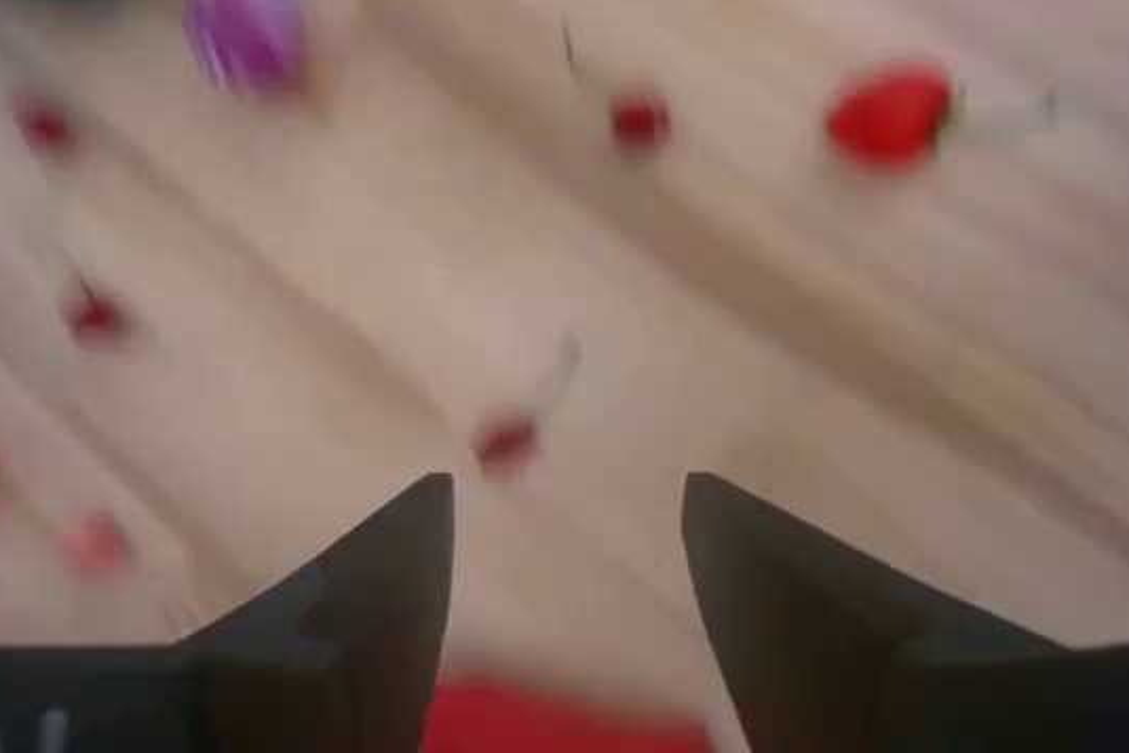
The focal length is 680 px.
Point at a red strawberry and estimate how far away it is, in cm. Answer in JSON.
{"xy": [891, 112], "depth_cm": 25.3}
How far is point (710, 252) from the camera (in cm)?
29.3
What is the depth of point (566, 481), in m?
0.30
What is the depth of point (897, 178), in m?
0.28
